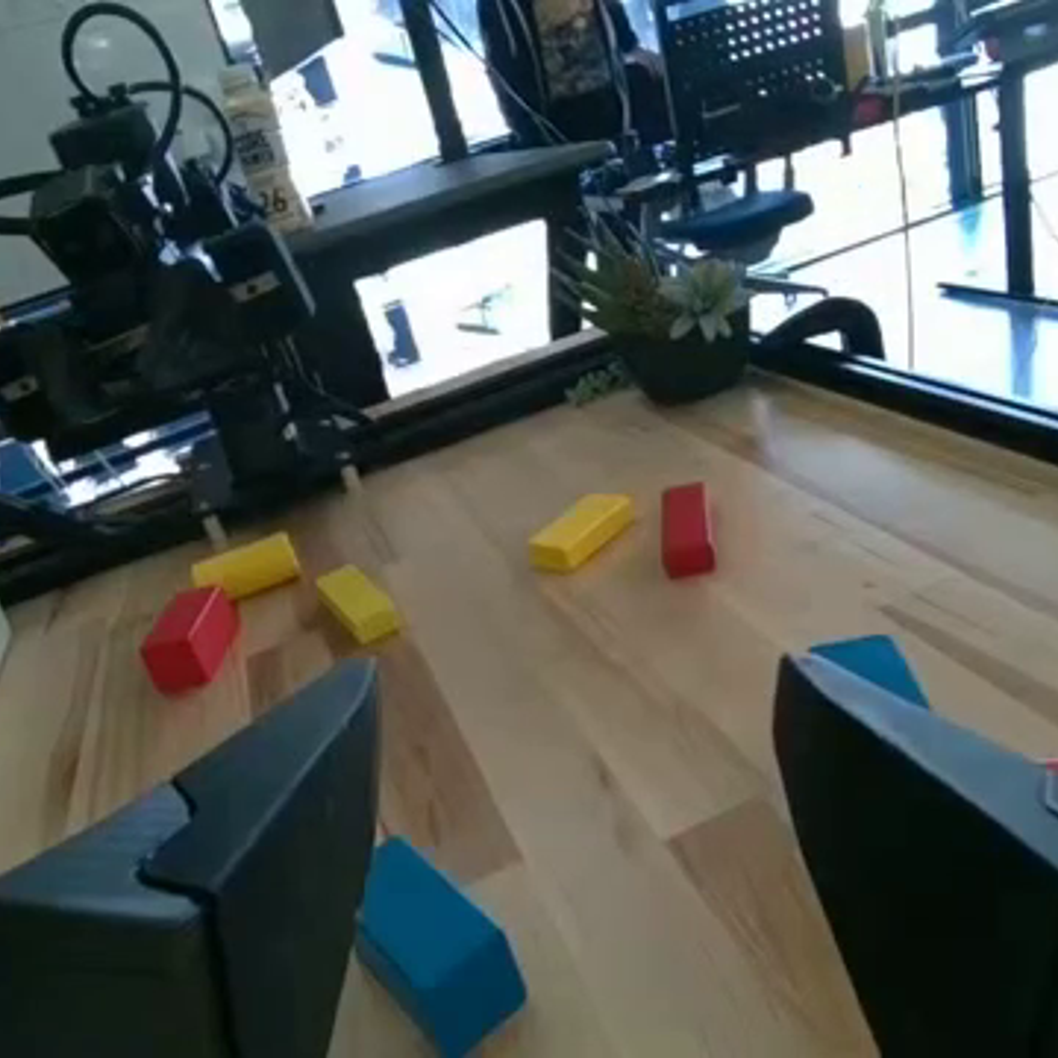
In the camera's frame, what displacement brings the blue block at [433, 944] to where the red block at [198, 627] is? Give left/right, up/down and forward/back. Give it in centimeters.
left: 14.2 cm / up: 6.6 cm / forward: 24.0 cm
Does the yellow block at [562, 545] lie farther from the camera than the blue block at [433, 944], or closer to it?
farther
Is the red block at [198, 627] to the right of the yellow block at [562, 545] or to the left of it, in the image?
left
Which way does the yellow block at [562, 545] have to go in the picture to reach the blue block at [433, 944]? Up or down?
down
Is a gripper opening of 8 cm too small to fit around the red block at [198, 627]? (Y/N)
N
